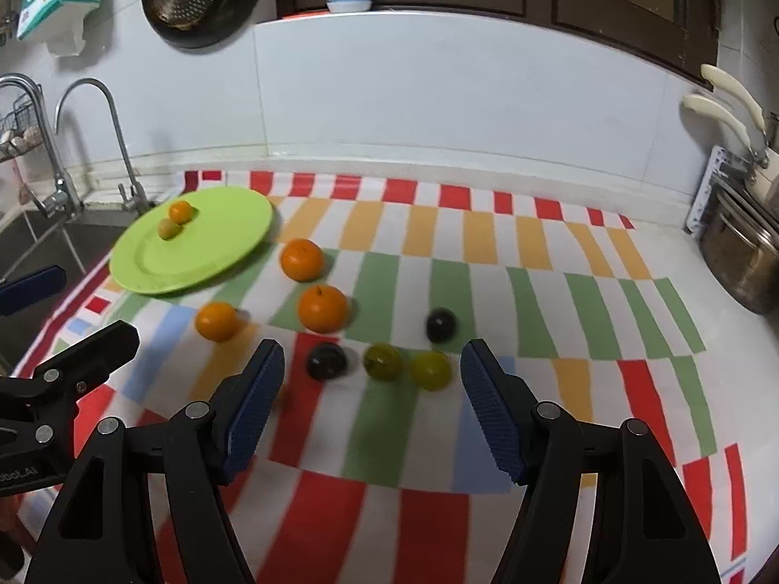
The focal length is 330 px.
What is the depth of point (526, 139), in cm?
39.3
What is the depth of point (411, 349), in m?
0.248
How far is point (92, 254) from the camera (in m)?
0.386
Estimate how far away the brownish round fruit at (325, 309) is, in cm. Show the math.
Real size ~ 4.0 cm
Endpoints: (297, 309), (348, 309)
Size in pixels = 348 - 297 = 51 px
Distance from the camera = focal length * real size / size in pixels = 330 * 4.0 / 51 = 25.9 cm
